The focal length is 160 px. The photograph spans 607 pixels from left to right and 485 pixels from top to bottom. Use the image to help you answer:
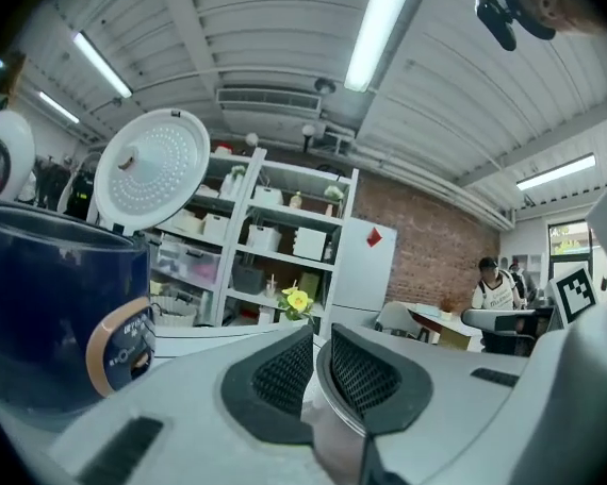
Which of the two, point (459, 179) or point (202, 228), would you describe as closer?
point (202, 228)

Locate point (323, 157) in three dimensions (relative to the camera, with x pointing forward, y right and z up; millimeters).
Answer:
(2133, 265, 1210)

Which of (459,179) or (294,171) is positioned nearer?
(294,171)

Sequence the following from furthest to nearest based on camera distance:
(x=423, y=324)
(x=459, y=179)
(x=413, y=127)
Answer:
(x=459, y=179), (x=413, y=127), (x=423, y=324)

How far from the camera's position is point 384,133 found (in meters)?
1.759

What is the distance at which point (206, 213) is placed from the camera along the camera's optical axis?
6.573 feet

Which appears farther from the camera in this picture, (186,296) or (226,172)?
(226,172)

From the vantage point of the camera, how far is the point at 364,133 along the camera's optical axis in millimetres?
1681

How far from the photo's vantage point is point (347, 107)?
1.551m

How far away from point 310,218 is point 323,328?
987 millimetres

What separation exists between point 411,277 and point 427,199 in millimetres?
1292

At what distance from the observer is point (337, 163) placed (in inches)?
83.95

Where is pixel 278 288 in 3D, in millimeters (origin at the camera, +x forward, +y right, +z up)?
(1823, -294, -536)

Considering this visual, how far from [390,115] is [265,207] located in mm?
1795

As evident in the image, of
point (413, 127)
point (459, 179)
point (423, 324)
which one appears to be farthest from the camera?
point (459, 179)

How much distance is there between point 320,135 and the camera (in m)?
1.759

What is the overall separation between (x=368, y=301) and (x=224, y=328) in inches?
51.30

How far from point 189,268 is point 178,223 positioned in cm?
46.8

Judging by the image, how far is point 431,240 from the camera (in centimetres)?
204.4

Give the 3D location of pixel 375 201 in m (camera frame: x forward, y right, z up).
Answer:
(2.096, 1.002, 0.585)

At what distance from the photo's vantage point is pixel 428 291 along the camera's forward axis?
195.7 cm

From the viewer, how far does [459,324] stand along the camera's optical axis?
906 millimetres

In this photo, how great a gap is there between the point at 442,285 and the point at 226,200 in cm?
314.2
